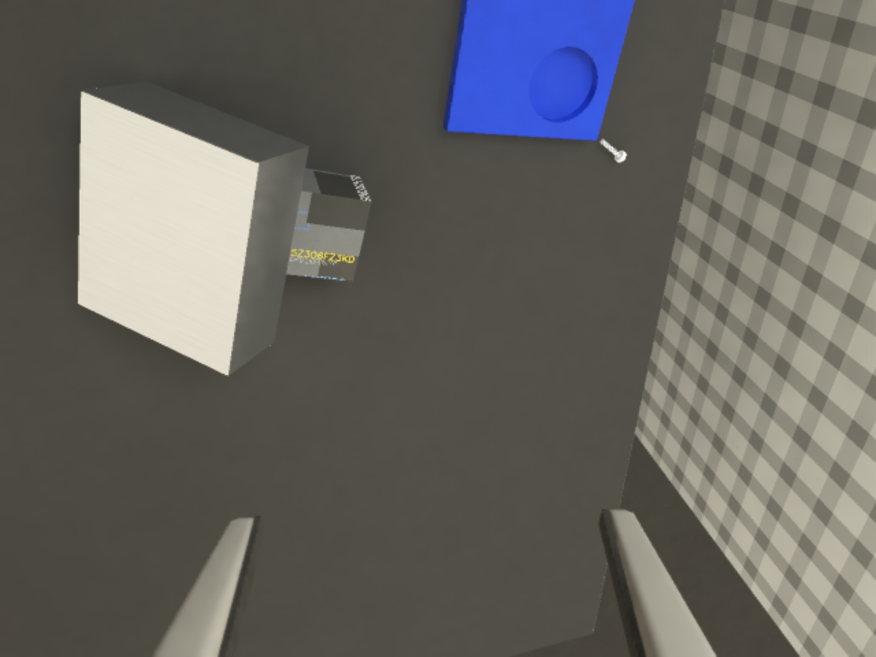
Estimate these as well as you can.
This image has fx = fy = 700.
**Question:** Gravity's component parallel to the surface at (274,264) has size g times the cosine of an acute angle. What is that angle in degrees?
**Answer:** 37°

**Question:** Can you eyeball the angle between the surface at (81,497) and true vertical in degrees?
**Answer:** 90°

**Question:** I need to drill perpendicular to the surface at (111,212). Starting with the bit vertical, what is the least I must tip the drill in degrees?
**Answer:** 37°

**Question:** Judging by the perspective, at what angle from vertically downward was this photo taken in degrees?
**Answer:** 37°

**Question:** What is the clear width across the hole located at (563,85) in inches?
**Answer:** 1.7 in

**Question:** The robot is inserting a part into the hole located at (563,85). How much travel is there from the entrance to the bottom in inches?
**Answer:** 0.3 in

